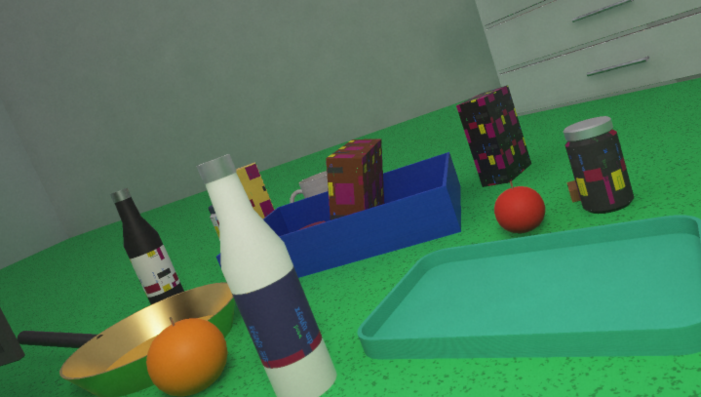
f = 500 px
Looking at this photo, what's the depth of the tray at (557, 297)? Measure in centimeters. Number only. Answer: 46.5
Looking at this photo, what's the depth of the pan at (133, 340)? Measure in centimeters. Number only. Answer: 78.3
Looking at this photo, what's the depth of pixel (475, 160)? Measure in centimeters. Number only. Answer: 94.6
